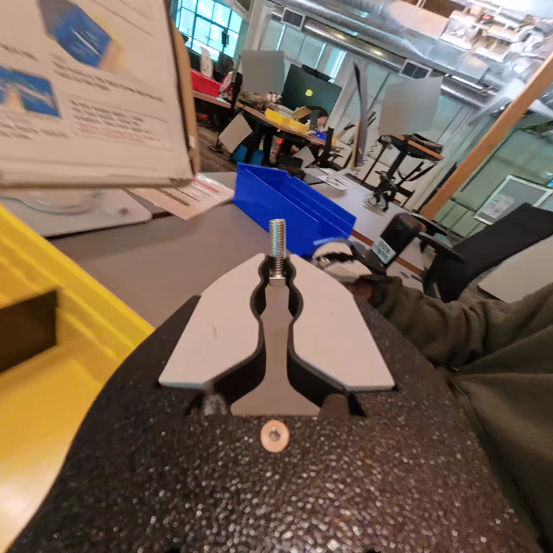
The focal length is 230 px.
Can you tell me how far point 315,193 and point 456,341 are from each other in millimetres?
502

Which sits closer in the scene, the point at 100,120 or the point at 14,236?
the point at 14,236

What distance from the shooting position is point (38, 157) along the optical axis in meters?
0.237

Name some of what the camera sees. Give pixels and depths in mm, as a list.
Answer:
- silver bolt (277, 239): 128 mm
- grey table (179, 257): 390 mm
- blue bin (287, 203): 521 mm

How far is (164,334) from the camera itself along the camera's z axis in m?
0.077

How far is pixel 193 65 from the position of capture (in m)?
4.717

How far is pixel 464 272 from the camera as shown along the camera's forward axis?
1.107m

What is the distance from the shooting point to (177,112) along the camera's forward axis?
0.360 meters

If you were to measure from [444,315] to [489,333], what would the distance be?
7.9 centimetres

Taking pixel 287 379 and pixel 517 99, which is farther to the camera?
pixel 517 99

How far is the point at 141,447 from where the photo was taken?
1.86 inches

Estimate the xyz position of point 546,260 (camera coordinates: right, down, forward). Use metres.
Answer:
(3.461, -0.202, 2.974)

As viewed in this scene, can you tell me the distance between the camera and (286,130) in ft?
10.076

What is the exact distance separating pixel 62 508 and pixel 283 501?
0.132 feet

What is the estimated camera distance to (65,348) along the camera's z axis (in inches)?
8.55

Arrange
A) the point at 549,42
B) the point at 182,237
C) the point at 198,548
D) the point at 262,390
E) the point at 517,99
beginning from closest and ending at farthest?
the point at 198,548 < the point at 262,390 < the point at 182,237 < the point at 517,99 < the point at 549,42

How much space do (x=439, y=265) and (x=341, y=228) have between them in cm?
68.7

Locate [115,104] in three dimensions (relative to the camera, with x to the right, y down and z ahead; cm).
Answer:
(-20.0, -21.4, 28.9)
